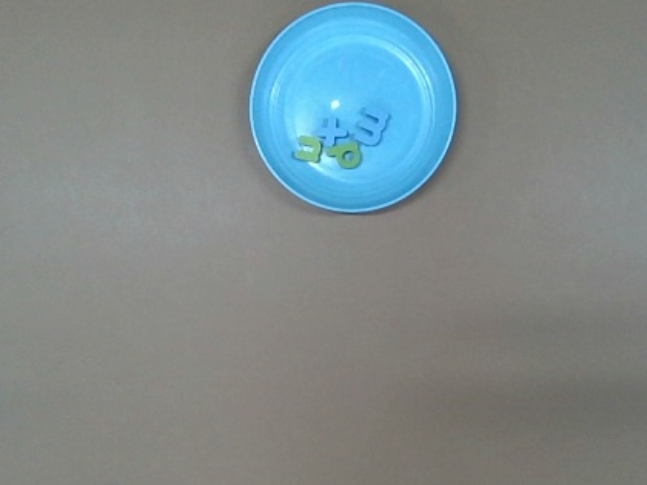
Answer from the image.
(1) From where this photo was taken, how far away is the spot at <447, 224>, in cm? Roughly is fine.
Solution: 61 cm, roughly.
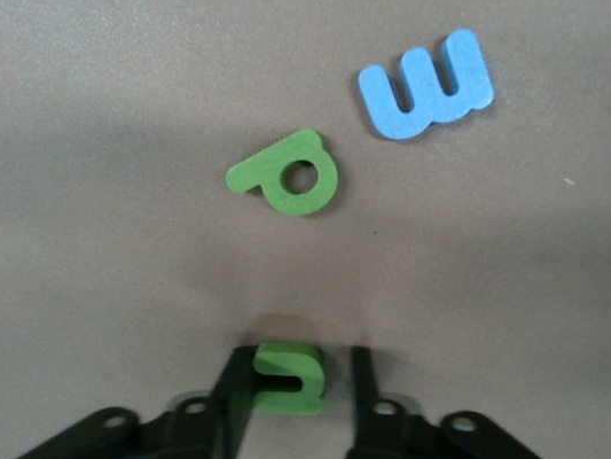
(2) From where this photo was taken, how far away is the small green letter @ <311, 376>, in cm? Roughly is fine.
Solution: 15 cm, roughly.
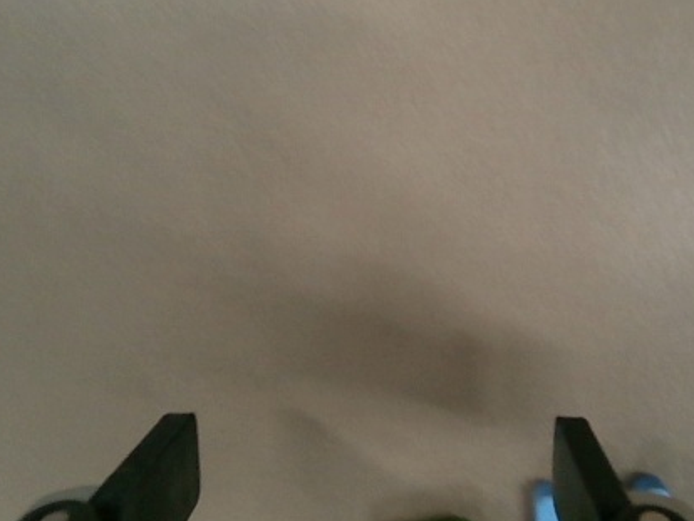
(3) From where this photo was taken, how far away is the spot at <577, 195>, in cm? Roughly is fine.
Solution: 16 cm, roughly.
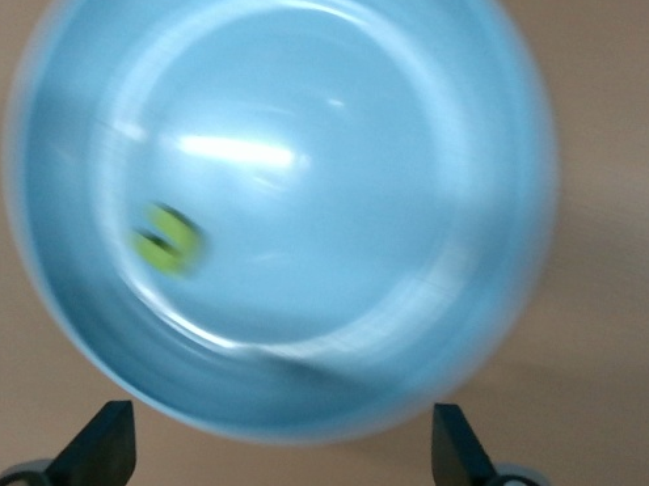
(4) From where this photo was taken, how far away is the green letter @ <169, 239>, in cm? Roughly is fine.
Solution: 21 cm, roughly.
